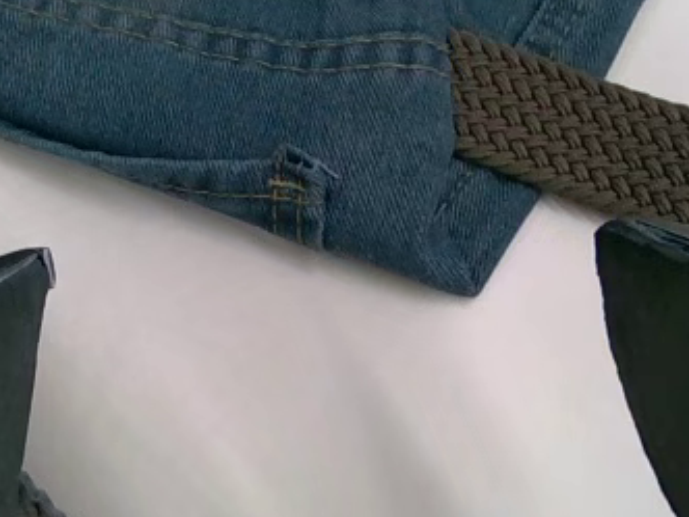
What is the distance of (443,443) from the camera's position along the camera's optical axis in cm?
18.6

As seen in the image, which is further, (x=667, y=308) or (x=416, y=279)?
(x=416, y=279)

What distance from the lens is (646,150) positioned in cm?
20.6

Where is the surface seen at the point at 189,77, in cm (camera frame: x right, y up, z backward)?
(-3.9, 4.5, -20.1)

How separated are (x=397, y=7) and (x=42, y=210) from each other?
0.105 metres

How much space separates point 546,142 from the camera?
0.670ft

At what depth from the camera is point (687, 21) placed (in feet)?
0.788

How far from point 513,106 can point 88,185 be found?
110 mm

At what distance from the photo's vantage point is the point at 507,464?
18.5 cm

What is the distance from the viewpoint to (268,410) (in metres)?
0.187

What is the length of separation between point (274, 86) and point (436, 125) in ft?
0.133

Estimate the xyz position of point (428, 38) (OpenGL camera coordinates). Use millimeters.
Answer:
(21, 55, -203)

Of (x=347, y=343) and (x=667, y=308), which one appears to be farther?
(x=347, y=343)

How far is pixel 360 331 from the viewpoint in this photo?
0.642ft

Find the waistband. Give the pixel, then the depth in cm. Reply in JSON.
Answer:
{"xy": [399, 86], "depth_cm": 19.7}

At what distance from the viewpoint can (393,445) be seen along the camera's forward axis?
0.185 metres

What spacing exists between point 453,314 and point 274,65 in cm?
7.5
